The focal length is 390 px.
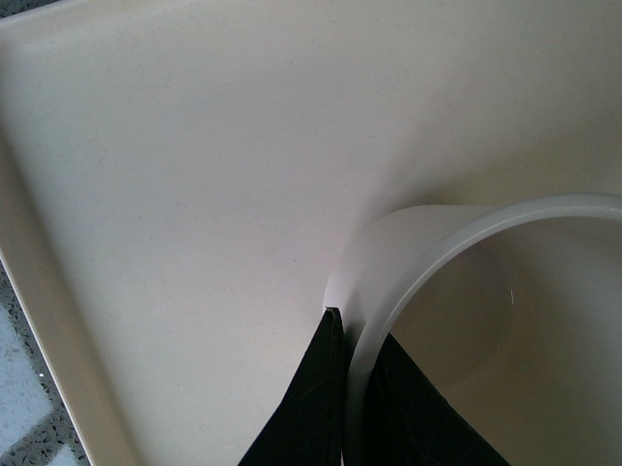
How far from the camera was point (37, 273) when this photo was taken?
0.156 meters

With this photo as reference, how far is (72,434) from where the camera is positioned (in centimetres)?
16.7

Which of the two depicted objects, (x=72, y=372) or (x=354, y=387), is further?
(x=72, y=372)

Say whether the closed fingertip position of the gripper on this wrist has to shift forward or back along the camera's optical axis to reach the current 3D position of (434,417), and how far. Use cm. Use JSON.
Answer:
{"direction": "back", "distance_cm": 3.8}

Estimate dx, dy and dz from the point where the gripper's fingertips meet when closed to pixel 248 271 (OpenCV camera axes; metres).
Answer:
(-0.036, -0.007, 0.067)

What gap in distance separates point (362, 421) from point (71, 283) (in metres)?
0.142

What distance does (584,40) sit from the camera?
0.172 meters

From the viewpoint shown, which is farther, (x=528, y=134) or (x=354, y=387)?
(x=528, y=134)

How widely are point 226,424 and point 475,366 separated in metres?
0.111

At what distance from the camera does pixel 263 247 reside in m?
0.169

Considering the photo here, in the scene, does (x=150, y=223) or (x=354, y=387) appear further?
(x=150, y=223)

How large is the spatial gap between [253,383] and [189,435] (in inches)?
1.43

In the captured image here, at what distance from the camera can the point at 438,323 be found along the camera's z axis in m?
0.164

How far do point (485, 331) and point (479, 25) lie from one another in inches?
5.24

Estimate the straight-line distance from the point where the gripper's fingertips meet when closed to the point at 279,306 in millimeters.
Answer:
73

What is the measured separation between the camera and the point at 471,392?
156mm

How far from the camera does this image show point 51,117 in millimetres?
160

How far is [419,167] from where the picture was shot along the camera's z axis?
171mm

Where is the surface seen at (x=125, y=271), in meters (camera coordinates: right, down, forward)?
(-0.079, 0.014, 0.165)

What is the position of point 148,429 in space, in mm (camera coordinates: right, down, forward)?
(-71, 84, 169)

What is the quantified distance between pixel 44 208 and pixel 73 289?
0.036 metres

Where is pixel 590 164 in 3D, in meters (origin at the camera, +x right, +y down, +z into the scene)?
(0.128, -0.034, 0.176)

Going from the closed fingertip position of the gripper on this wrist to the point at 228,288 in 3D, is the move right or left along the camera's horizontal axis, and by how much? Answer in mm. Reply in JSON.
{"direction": "left", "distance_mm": 44}

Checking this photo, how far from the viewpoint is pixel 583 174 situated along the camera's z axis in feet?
0.577

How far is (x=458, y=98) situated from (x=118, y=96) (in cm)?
14.6
